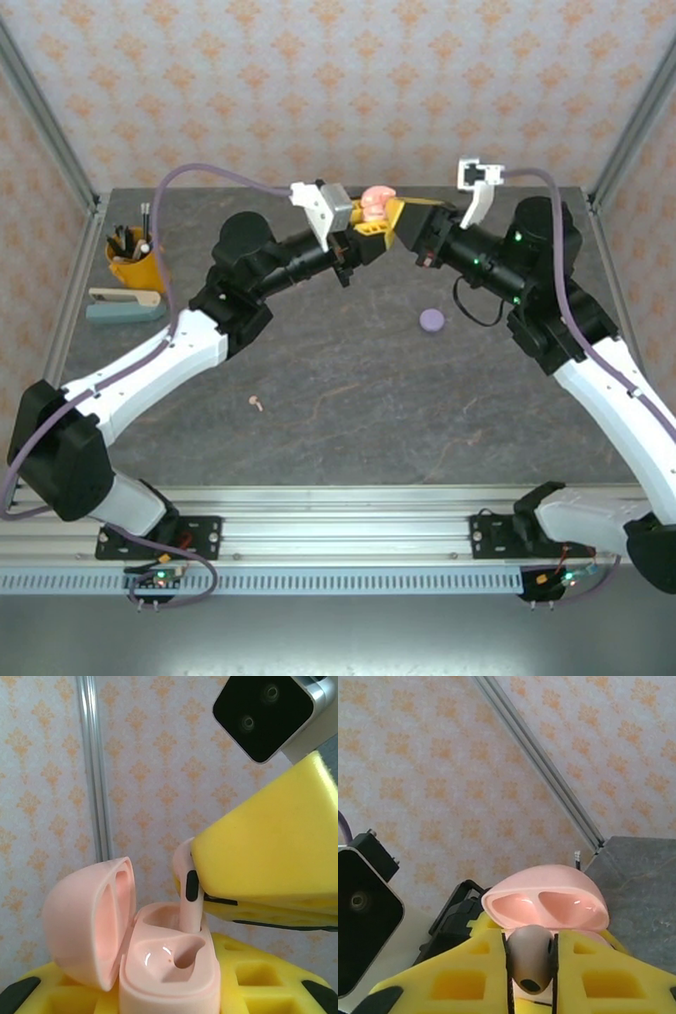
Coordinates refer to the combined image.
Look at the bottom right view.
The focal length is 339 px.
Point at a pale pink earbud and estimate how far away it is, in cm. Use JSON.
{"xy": [532, 964], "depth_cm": 8.4}
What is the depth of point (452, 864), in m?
0.779
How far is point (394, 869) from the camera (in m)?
0.155
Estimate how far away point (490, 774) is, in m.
0.830
